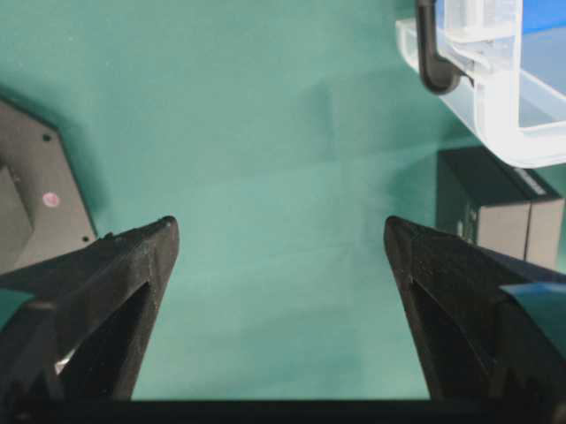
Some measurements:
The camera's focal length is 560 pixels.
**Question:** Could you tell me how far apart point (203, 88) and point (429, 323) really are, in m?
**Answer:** 0.280

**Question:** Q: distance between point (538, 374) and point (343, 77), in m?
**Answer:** 0.317

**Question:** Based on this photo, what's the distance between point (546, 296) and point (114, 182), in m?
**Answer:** 0.351

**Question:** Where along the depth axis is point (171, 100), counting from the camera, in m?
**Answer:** 0.381

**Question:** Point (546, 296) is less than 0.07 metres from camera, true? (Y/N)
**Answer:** N

